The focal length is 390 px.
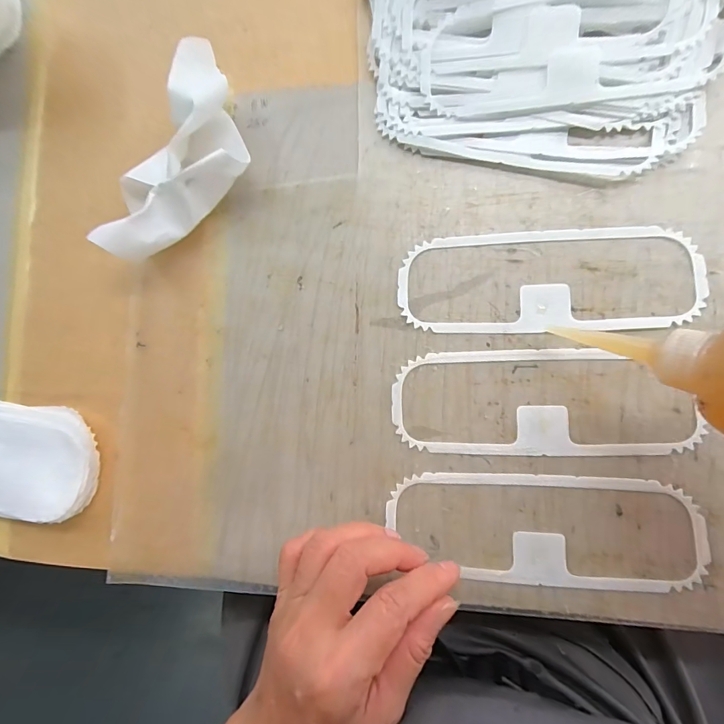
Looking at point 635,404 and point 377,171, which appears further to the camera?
point 377,171

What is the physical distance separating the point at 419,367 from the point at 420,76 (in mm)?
203

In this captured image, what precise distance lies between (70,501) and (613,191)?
43.2 centimetres

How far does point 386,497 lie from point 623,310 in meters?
0.200

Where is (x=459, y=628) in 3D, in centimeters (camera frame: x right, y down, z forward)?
(7.5, 20.6, 29.8)

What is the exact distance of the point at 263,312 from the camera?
0.945ft

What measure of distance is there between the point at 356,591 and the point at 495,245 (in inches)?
9.09

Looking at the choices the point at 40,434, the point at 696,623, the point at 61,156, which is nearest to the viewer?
the point at 696,623

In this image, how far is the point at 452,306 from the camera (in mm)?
268

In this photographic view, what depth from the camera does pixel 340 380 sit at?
0.908 feet

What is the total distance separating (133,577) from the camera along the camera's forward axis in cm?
27.9

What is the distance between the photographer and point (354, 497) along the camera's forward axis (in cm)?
27.0

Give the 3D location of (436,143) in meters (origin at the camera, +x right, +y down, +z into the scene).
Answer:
(0.053, -0.154, 0.271)

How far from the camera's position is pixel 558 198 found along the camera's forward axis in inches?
10.36

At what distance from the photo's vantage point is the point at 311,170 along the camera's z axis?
11.44 inches

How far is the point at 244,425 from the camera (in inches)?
11.07

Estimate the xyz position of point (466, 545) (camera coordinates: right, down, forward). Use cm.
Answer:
(6.9, 12.2, 25.6)

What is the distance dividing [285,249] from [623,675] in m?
0.420

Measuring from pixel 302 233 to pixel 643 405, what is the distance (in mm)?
259

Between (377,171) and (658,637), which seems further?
(658,637)

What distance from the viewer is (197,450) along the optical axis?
28.4cm

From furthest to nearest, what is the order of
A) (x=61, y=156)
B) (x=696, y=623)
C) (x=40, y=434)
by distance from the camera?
(x=61, y=156), (x=40, y=434), (x=696, y=623)

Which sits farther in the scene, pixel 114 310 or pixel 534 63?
pixel 114 310
